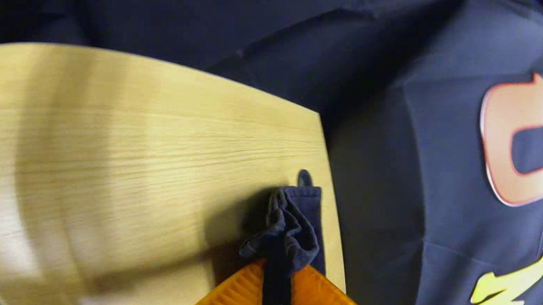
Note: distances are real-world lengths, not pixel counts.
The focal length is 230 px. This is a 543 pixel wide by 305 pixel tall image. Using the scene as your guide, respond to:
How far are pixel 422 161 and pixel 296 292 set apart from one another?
35.7cm

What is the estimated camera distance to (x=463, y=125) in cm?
29.5

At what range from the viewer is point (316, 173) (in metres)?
0.377

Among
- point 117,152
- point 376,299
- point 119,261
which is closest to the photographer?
point 119,261

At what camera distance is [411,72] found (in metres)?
0.338

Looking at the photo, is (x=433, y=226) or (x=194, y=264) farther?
(x=433, y=226)

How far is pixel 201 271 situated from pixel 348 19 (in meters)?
0.541

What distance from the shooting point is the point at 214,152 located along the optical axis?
191mm

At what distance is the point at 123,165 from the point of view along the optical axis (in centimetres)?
12.1

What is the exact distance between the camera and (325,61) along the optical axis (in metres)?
0.446

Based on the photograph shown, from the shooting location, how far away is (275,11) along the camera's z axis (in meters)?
0.378

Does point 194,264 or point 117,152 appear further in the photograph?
point 194,264

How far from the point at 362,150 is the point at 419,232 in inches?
8.44

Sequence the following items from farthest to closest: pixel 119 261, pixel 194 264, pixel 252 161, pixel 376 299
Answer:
pixel 376 299
pixel 252 161
pixel 194 264
pixel 119 261

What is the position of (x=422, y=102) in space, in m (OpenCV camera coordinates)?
(0.271, -0.111, 0.332)

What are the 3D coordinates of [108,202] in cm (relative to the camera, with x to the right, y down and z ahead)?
(-9.9, 3.1, 10.6)

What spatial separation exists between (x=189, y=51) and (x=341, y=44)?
0.348 m

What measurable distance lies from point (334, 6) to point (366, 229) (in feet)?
1.717

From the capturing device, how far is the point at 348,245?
412 millimetres

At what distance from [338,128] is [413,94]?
0.568 feet

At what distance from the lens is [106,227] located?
0.326 ft

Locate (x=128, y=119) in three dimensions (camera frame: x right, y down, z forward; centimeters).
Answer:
(-9.8, -2.7, 13.0)

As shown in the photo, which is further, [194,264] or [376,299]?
[376,299]
